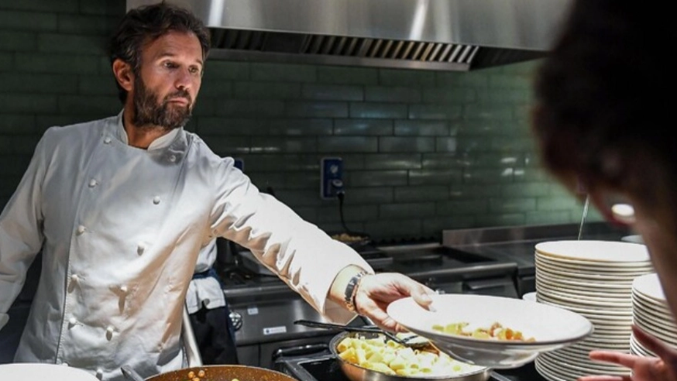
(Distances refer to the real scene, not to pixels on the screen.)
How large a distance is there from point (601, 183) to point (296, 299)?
105 inches

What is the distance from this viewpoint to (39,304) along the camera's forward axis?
73.2 inches

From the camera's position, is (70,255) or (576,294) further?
(70,255)

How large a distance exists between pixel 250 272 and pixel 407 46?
5.38 ft

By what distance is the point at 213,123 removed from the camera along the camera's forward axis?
11.9ft

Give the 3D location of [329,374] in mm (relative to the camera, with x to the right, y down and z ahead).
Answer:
(-23, 468, 1537)

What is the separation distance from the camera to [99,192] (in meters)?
1.85

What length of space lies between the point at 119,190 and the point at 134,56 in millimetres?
436

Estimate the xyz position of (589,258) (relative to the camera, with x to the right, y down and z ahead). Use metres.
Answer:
(0.59, 0.16, 1.45)

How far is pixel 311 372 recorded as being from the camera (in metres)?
1.55

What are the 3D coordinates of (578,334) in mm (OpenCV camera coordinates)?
(407, 246, 1043)

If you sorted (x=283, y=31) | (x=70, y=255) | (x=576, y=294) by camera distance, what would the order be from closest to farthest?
(x=576, y=294) < (x=70, y=255) < (x=283, y=31)

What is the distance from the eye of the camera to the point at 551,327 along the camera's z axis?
121cm

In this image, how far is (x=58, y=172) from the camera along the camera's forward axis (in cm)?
186

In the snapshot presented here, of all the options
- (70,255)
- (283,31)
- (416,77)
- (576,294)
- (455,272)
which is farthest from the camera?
(416,77)

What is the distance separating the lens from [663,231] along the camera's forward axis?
0.45m

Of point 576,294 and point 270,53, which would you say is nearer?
point 576,294

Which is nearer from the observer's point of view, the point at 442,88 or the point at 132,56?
the point at 132,56

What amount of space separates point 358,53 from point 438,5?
1.99ft

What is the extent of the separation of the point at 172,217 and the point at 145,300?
268mm

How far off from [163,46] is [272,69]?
74.2 inches

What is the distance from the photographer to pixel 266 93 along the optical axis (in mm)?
3758

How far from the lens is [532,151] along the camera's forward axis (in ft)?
1.55
